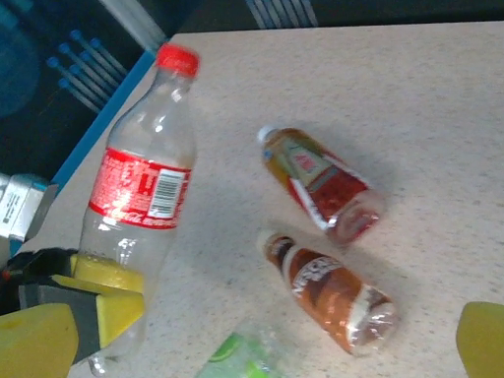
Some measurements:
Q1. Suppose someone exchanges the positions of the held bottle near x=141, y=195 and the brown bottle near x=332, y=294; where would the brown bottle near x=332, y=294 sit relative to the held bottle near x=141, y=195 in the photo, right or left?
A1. Left

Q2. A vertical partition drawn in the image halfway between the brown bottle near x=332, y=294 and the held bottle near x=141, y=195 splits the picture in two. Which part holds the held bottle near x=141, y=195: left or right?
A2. Left

